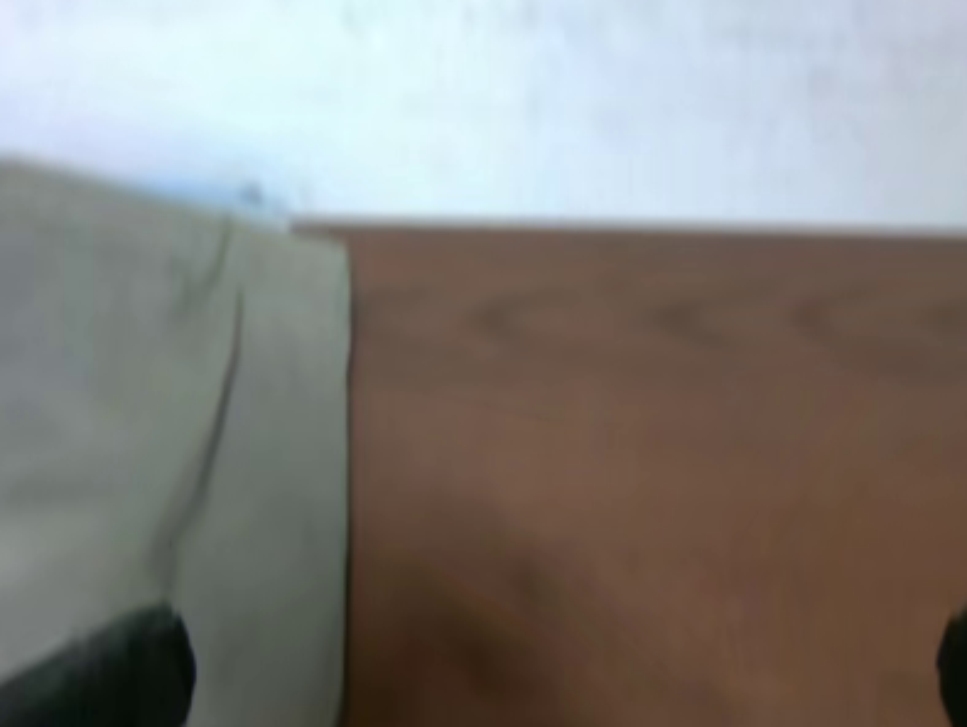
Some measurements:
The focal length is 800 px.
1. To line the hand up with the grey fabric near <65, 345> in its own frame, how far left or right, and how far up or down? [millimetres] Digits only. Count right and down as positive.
-233, 80
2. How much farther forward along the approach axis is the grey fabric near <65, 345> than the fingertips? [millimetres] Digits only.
258
